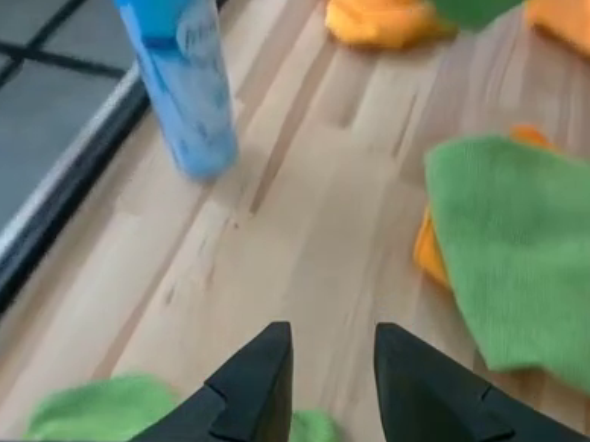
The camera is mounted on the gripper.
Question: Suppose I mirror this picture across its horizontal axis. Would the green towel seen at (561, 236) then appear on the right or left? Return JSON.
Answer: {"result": "right"}

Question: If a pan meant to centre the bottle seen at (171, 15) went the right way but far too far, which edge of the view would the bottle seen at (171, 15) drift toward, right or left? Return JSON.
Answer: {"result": "right"}

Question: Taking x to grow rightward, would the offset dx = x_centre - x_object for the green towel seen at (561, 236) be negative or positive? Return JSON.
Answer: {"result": "negative"}

